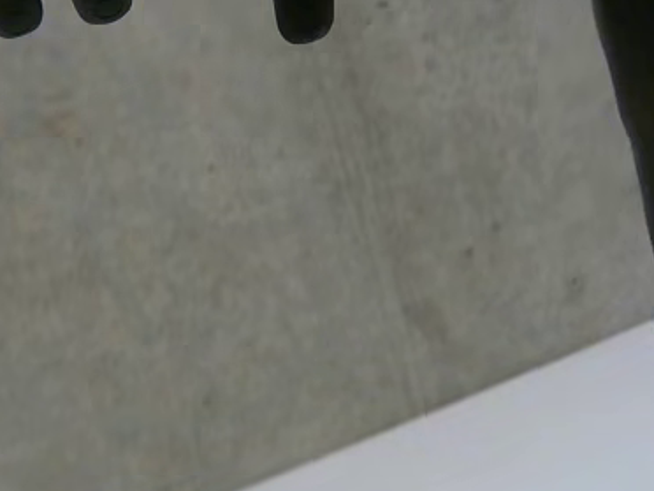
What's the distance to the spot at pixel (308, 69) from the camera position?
About 670 mm from the camera.
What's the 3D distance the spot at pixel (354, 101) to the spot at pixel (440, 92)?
It's about 94 mm.
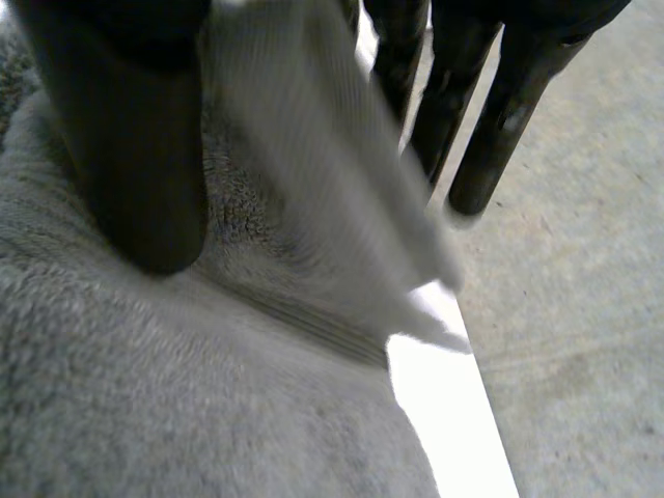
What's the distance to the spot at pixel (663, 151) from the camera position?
About 494 mm from the camera.
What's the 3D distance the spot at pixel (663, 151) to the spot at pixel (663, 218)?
It's about 86 mm.
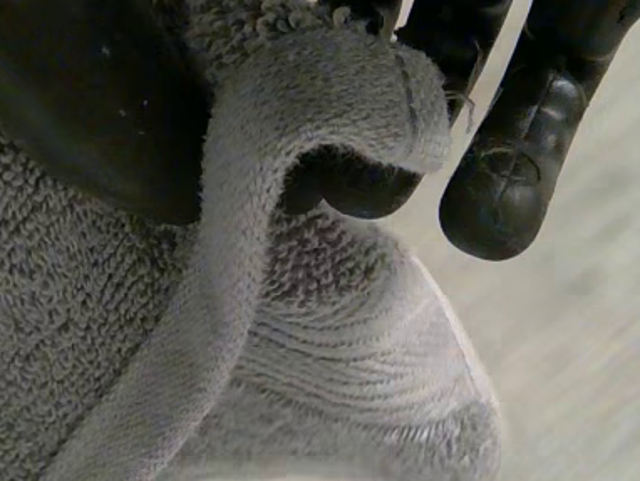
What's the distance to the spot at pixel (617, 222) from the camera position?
About 535 mm from the camera.
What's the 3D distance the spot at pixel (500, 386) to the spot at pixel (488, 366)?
It's about 18 mm.
